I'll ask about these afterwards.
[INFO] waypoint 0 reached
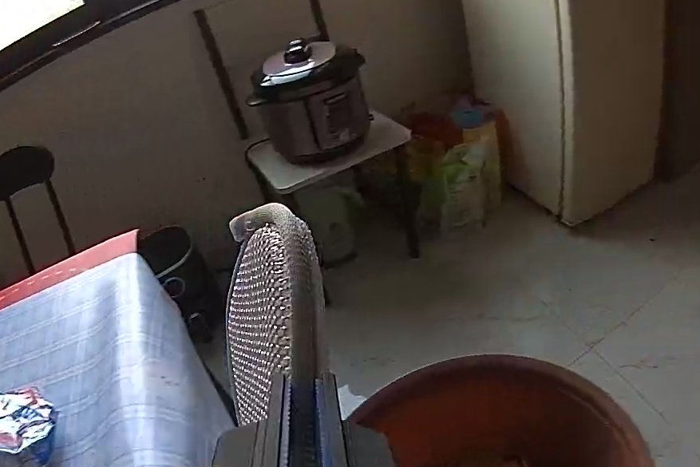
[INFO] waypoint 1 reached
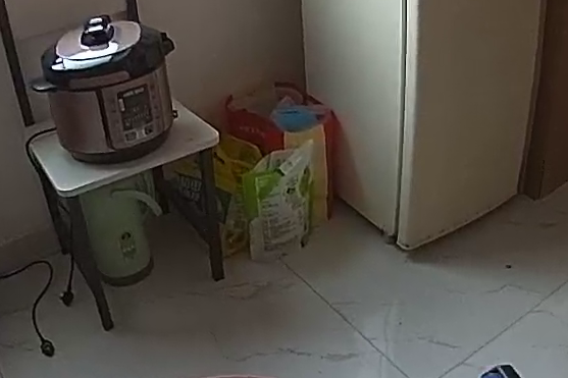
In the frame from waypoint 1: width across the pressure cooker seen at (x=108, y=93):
28.2 centimetres
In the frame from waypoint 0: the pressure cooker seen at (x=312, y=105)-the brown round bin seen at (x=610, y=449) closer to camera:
The brown round bin
